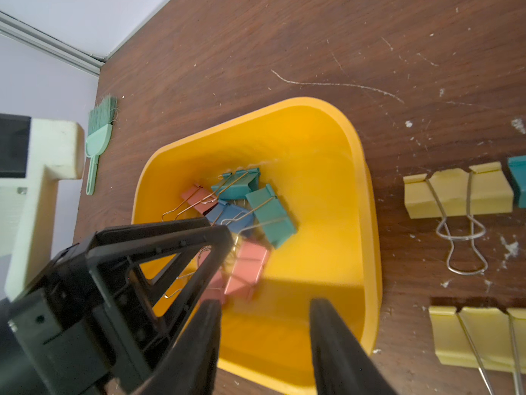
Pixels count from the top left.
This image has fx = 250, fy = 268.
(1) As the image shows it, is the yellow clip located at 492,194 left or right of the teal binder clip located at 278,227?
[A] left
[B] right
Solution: B
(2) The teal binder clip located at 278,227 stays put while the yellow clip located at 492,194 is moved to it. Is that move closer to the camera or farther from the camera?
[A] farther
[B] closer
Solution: A
